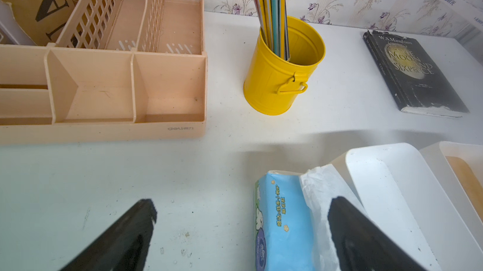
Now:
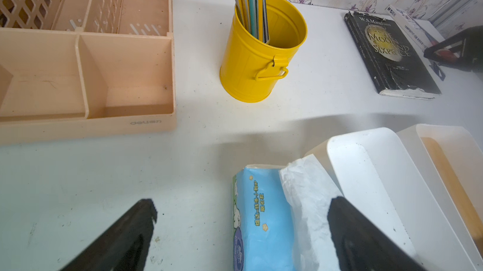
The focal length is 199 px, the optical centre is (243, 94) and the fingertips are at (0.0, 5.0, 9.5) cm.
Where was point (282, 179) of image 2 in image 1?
[302, 184]
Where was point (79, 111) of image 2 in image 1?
[128, 117]
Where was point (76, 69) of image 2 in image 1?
[129, 81]
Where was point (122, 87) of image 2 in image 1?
[160, 98]
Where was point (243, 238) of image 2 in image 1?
[266, 236]
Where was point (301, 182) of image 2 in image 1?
[320, 187]
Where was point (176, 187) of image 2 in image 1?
[204, 188]
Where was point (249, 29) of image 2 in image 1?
[272, 49]
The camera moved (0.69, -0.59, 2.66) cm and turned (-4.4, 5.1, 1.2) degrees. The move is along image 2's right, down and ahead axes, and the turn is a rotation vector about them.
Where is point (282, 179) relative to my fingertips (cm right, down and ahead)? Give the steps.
In image 1: (302, 184)
Lens distortion: small
Corrected for the turn = (302, 184) rotated by (4.4, -5.1, -1.2) degrees = (283, 163)
Disparity in y = 163 − 179 = -16 px
Pixels from centre = 163 − 94 = 69 px
Depth = (focal length × move down − pixels from centre × move ahead) ÷ disparity = (199 × (-0.59) − 69 × 2.66) ÷ (-16) = (-117.41 − 183.54) ÷ (-16) = -300.95 ÷ (-16) = 18.8 cm
Right of the camera ≈ 3.7 cm
Down from the camera ≈ 7.5 cm
Offset = (right, down, depth) − fingertips = (3.7, 7.5, 18.8) − (0.0, 5.0, 9.5) = (3.7, 2.5, 9.3) cm
Between the fingers? no
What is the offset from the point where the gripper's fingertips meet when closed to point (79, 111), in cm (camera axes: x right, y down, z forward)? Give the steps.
In image 1: (128, 117)
Lens distortion: small
Corrected for the turn = (128, 117) rotated by (4.4, -5.1, -1.2) degrees = (104, 105)
Disparity in x = 104 − 79 = 25 px
Pixels from centre = 104 − 243 = -139 px
Depth = (focal length × move right − pixels from centre × move ahead) ÷ disparity = (199 × 0.69 − (-139) × 2.66) ÷ 25 = (137.31 − (-369.74)) ÷ 25 = 507.05 ÷ 25 = 20.3 cm
Right of the camera ≈ -16.8 cm
Down from the camera ≈ 1.6 cm
Offset = (right, down, depth) − fingertips = (-16.8, 1.6, 20.3) − (0.0, 5.0, 9.5) = (-16.8, -3.4, 10.8) cm
Between the fingers? no
